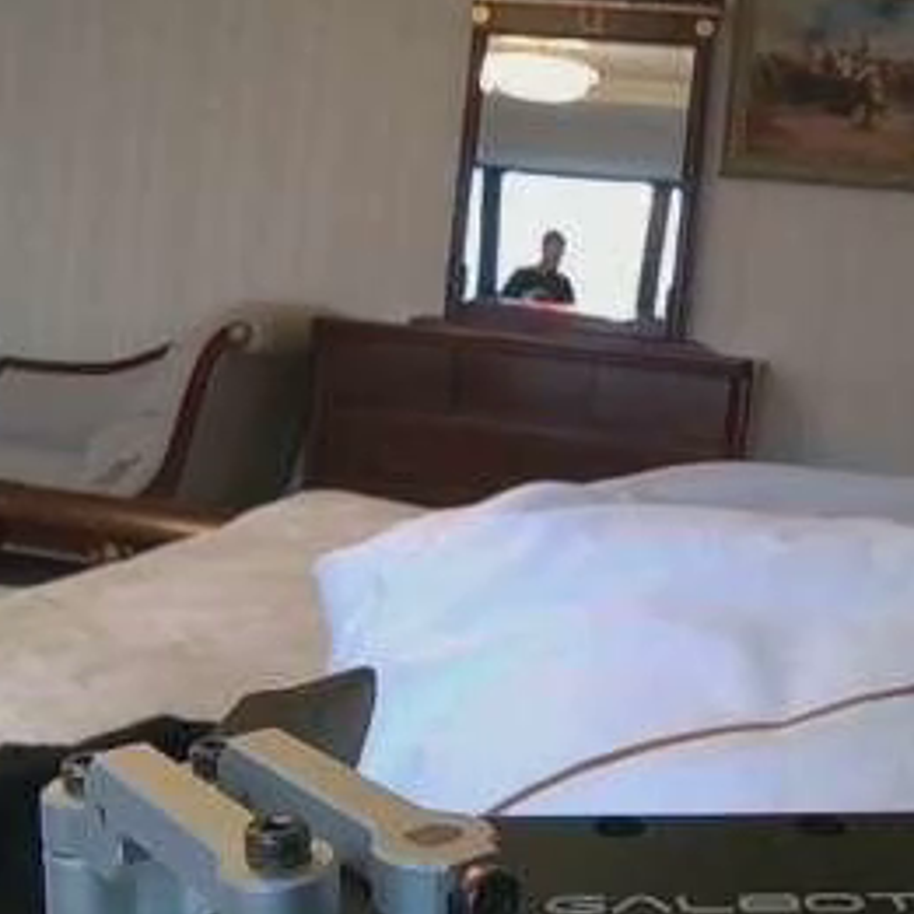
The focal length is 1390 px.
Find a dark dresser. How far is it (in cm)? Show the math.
Location: (439, 414)
Opposite edges: (312, 404), (749, 436)
Apparent size = √((749 − 312)² + (436 − 404)²) = 438 px
Physical size ≈ 113.4 cm
Depth = focal length × physical size ÷ apparent size = 1390 × 113.4 ÷ 438 = 359.9 cm
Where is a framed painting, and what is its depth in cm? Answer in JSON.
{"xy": [873, 78], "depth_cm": 379.7}
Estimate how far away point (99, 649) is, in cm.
110.6
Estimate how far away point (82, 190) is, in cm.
416.2
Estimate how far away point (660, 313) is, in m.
3.886
